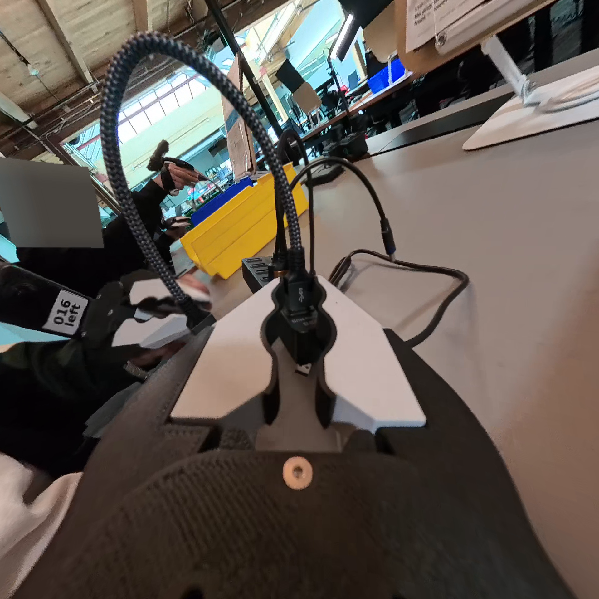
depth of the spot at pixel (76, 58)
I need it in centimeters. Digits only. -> 361.5
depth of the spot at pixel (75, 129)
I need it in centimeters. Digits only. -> 463.4
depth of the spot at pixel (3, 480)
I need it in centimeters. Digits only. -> 22.0
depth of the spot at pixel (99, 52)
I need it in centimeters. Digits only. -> 428.2
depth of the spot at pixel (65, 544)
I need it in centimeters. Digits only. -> 4.4
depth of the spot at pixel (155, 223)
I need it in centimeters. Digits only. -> 85.1
